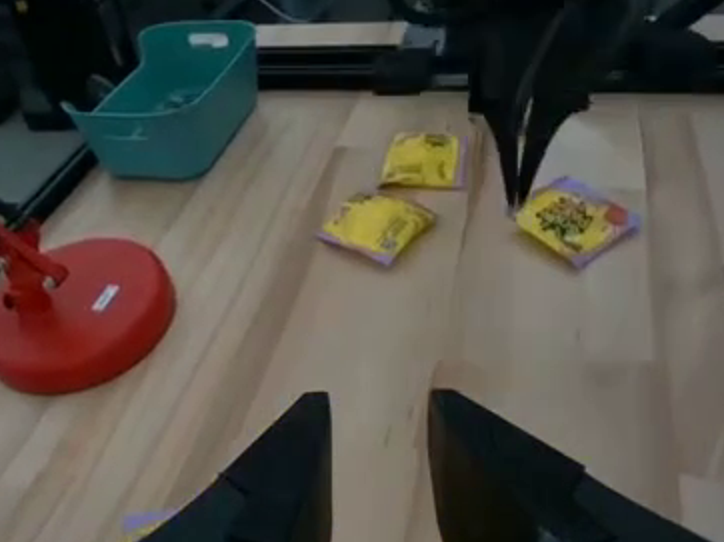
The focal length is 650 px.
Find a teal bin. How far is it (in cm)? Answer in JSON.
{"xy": [159, 131], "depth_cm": 58.5}
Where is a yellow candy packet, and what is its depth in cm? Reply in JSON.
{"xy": [577, 223], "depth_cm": 49.4}
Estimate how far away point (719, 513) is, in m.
0.333
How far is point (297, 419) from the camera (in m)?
0.094
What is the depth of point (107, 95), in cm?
69.8
